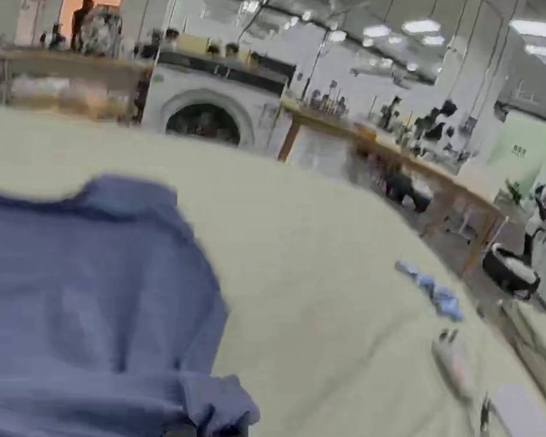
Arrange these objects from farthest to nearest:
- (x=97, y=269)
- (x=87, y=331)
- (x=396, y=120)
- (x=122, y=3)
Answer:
(x=396, y=120) → (x=122, y=3) → (x=97, y=269) → (x=87, y=331)

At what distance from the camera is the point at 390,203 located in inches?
171.62

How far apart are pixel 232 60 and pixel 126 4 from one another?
208.68 inches

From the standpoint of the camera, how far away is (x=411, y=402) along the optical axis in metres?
0.34

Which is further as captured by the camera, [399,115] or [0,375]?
[399,115]

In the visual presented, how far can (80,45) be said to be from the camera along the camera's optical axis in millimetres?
1420

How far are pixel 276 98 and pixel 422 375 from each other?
134.4cm

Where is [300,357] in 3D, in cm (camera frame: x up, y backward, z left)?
(-14.8, -34.5, -3.4)

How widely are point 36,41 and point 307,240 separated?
22.482ft

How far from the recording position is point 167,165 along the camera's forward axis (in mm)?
734

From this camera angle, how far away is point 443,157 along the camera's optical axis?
4.04 meters

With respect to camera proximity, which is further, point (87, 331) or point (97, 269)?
point (97, 269)

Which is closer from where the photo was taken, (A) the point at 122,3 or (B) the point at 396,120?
(A) the point at 122,3

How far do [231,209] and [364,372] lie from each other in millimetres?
379

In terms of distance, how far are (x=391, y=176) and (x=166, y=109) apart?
11.417ft

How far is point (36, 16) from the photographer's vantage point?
442.1cm

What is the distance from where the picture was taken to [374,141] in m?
1.65

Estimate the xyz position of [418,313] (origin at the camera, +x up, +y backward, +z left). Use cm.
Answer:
(-15.3, -54.4, -25.9)

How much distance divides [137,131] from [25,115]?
360 mm

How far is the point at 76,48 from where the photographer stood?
142.6cm

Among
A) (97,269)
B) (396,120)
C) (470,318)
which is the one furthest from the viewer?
(396,120)

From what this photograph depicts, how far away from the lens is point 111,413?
0.537 ft

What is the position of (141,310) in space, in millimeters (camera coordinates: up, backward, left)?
(-92, -311, 132)
